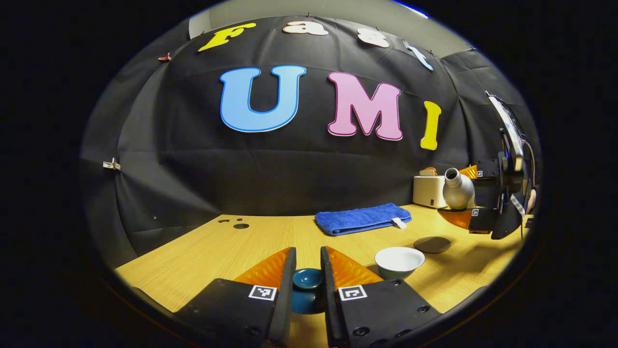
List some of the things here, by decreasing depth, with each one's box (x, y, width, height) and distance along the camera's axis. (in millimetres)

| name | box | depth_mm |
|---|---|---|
| yellow letter | [421, 101, 20, 49] | 611 |
| bread slice | [420, 167, 17, 9] | 588 |
| pink letter M | [328, 72, 75, 69] | 500 |
| blue letter U | [220, 65, 86, 67] | 454 |
| blue towel | [315, 203, 97, 33] | 447 |
| white bowl | [375, 246, 50, 26] | 180 |

